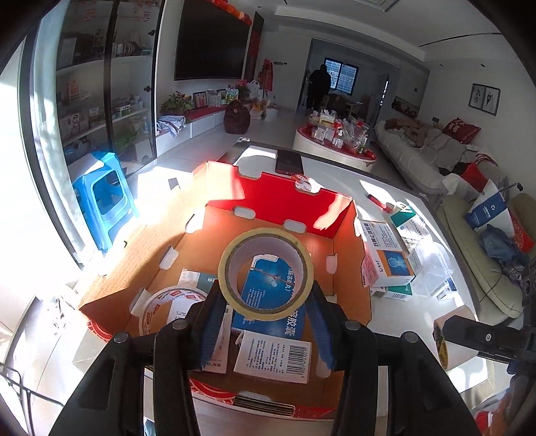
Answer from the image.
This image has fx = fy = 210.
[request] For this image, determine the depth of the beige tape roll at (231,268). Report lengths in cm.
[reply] 10.1 centimeters
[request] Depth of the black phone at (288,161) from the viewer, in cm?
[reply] 55.2 centimeters
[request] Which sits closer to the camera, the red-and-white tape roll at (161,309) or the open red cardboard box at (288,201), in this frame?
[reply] The red-and-white tape roll
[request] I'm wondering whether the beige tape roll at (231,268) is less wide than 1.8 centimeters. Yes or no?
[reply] No
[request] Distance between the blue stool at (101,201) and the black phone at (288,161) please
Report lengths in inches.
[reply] 46.3 inches
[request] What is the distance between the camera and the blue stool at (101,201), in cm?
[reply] 98.3 centimeters
